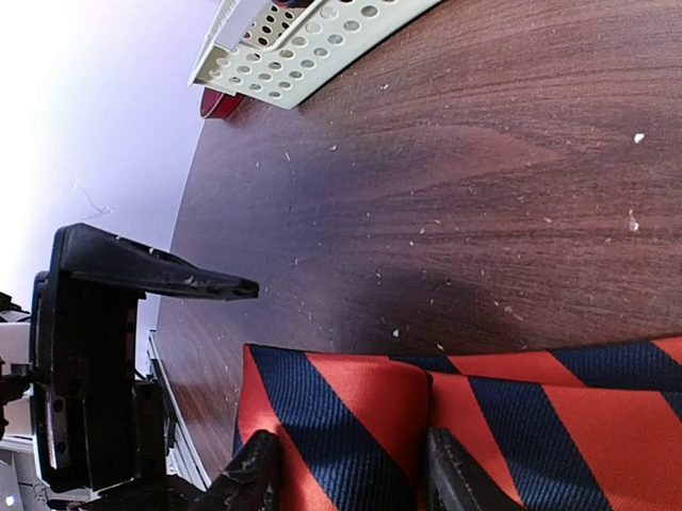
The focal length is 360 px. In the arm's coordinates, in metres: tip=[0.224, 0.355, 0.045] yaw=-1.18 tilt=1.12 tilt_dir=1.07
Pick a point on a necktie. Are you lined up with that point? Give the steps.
Necktie: at (569, 428)
Spot straight below the gripper: (351, 447)
Error right in the image: about 0.052 m
Error up in the image: about 0.002 m
Image right, in the arm's axes = (cos(yaw), sin(yaw)) = (cos(-1.18), sin(-1.18)) = (0.381, -0.925)
Image up, in the arm's axes = (-sin(yaw), cos(yaw)) = (0.925, 0.381)
Move = error right * image right + error up * image up = 0.052 * (0.381, -0.925) + 0.002 * (0.925, 0.381) = (0.022, -0.047) m
Target = tip + move = (0.224, 0.355) + (0.022, -0.047) = (0.246, 0.308) m
Distance to move = sqrt(0.022^2 + (-0.047)^2) = 0.052 m
Lined up (within 0.02 m)? 0.052 >= 0.02, so no
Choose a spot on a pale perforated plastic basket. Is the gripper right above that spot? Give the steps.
Pale perforated plastic basket: at (292, 50)
Spot straight below the gripper: (351, 447)
Error right in the image: about -0.042 m
Error up in the image: about 0.200 m
Image right, in the arm's axes = (cos(yaw), sin(yaw)) = (cos(-1.18), sin(-1.18)) = (0.381, -0.925)
Image up, in the arm's axes = (-sin(yaw), cos(yaw)) = (0.925, 0.381)
Move = error right * image right + error up * image up = -0.042 * (0.381, -0.925) + 0.200 * (0.925, 0.381) = (0.169, 0.115) m
Target = tip + move = (0.224, 0.355) + (0.169, 0.115) = (0.393, 0.470) m
Distance to move = sqrt(0.169^2 + 0.115^2) = 0.204 m
Lined up (within 0.02 m)? 0.204 >= 0.02, so no
